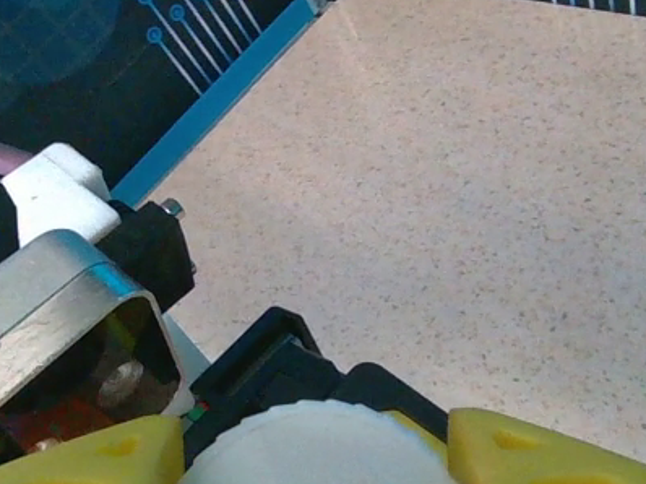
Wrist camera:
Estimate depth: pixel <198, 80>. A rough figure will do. Estimated at 75 cm.
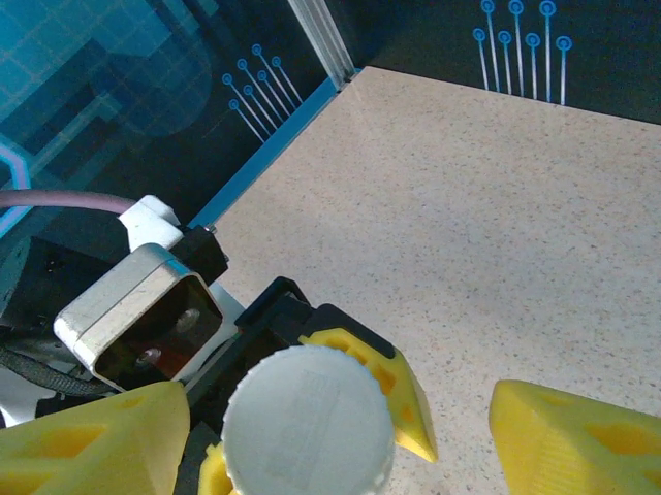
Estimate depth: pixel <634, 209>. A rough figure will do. Estimated at 40 cm.
